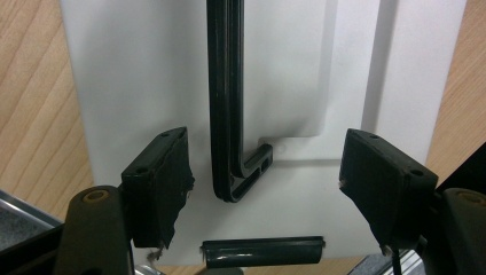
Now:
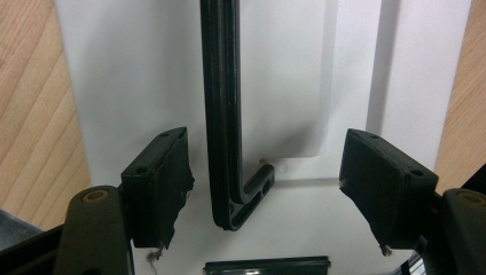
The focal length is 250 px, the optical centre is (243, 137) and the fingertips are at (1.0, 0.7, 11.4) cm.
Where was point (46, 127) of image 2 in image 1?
[43, 104]
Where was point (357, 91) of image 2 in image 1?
[354, 83]
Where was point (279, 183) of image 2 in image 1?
[277, 163]
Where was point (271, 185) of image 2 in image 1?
[269, 163]
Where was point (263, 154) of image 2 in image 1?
[262, 134]
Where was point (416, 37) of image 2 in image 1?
[413, 32]
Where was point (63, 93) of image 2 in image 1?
[61, 69]
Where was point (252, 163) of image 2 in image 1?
[252, 142]
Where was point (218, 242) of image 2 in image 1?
[217, 218]
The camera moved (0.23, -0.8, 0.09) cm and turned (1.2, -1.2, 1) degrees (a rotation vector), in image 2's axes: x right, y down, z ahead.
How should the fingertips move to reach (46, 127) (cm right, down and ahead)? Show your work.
Same point in image 1: (43, 104)
Lens distortion: small
Without the rotation = (43, 104) rotated by (-1.2, 1.2, -1) degrees = (51, 113)
Parallax in y = 113 − 127 = -14 px
Pixels from centre = 113 − 137 = -24 px
Depth = (focal length × move down − pixels from centre × move ahead) / parallax = (250 × (-0.8) − (-24) × 0.09) / (-14) = (-200 − (-2.16)) / (-14) = -197.84 / (-14) = 14.1 cm
Right of the camera = (x − centre x) × depth / focal length = (46 − 243) × 14.1 / 250 = -11.1 cm
Down from the camera = (y − centre y) × depth / focal length = (127 − 137) × 14.1 / 250 = -0.6 cm
From the fingertips = (right, down, depth) − fingertips = (-11.1, -0.6, 14.1) − (1.0, 0.7, 11.4) = (-12.1, -1.3, 2.7) cm
Would closing now pinch that exact spot? no
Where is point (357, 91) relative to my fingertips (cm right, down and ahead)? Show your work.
Same point in image 1: (354, 83)
Lens distortion: small
Without the rotation = (354, 83) rotated by (-1.2, 1.2, -1) degrees = (359, 86)
Parallax in y = 86 − 91 = -5 px, too small to triangulate
Estimated depth ≈ 12.8 cm
Right of the camera = (x − centre x) × depth / focal length = (357 − 243) × 12.8 / 250 = 5.8 cm
Down from the camera = (y − centre y) × depth / focal length = (91 − 137) × 12.8 / 250 = -2.4 cm
From the fingertips = (right, down, depth) − fingertips = (5.8, -2.4, 12.8) − (1.0, 0.7, 11.4) = (4.8, -3.1, 1.4) cm
Would closing now pinch that exact spot? no
